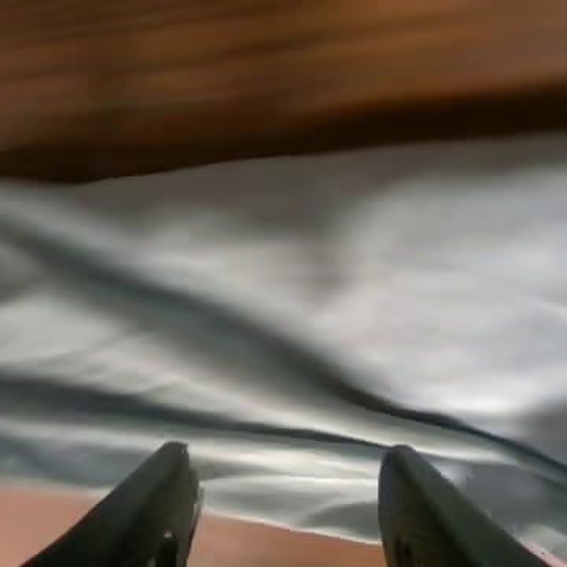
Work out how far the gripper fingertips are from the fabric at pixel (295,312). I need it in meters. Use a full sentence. The Euclidean distance from the gripper fingertips to the fabric at pixel (295,312) is 0.058m.
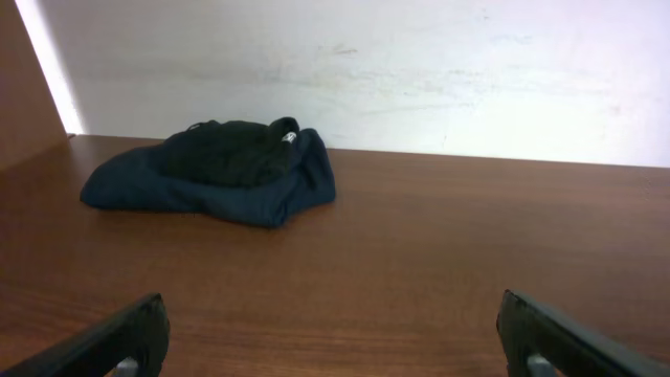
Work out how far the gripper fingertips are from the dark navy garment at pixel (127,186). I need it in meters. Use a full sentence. The Euclidean distance from the gripper fingertips to the dark navy garment at pixel (127,186) is 0.407m.
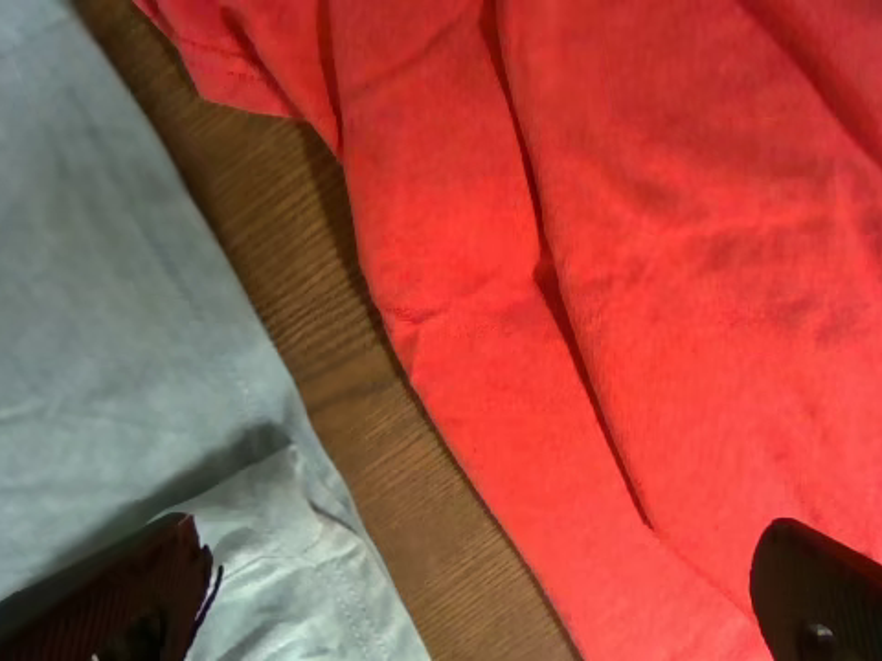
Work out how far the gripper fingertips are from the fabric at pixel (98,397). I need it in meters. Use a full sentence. The Euclidean distance from the gripper fingertips to the fabric at pixel (98,397) is 0.150m.
